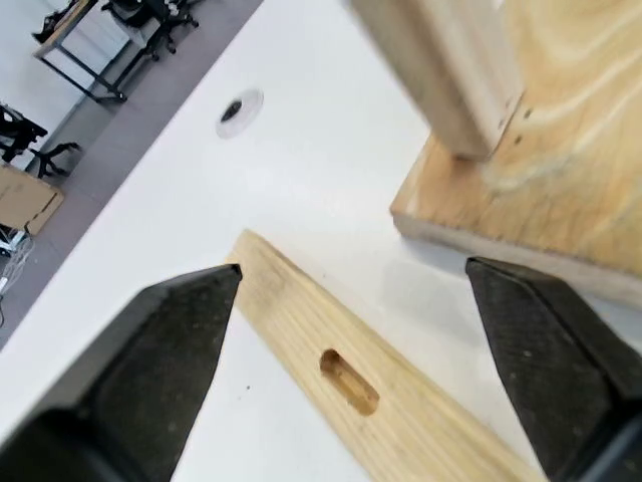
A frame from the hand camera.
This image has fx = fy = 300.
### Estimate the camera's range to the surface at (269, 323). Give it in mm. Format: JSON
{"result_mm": 173}

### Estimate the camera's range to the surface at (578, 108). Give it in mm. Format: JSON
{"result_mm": 127}

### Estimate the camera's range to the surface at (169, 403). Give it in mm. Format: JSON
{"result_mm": 62}

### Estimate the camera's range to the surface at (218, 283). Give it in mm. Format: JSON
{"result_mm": 86}

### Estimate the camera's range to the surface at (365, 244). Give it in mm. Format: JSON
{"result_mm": 186}

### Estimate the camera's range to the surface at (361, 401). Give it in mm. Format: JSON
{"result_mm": 134}

